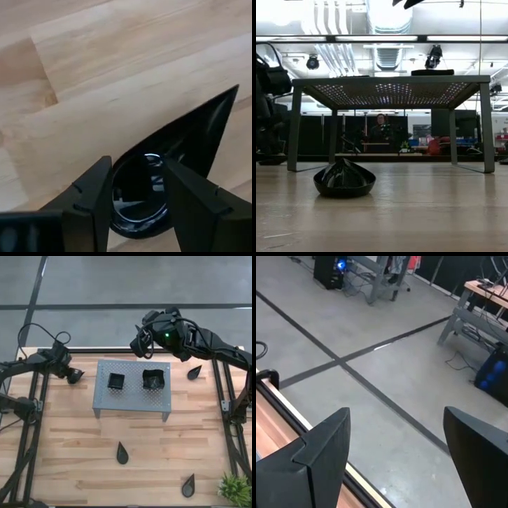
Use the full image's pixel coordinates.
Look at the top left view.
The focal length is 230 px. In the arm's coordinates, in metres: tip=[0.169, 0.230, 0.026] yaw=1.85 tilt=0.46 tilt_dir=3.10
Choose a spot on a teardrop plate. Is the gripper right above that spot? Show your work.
Teardrop plate: at (200, 138)
Where the gripper would land: (135, 165)
Offset right in the picture ~ 0.033 m
Offset up in the picture ~ 0.013 m
Picture right, in the arm's axes = (cos(yaw), sin(yaw)) = (cos(1.85), sin(1.85)) = (-0.276, 0.961)
Picture up, in the arm's axes = (-sin(yaw), cos(yaw)) = (-0.961, -0.276)
Move = offset right * picture right + offset up * picture up = 0.033 * (-0.276, 0.961) + 0.013 * (-0.961, -0.276) = (-0.022, 0.028) m
Target = tip + move = (0.169, 0.230) + (-0.022, 0.028) = (0.147, 0.258) m
Distance to move = sqrt((-0.022)**2 + 0.028**2) = 0.036 m
Lined up (within 0.02 m)? 0.036 >= 0.02, so no
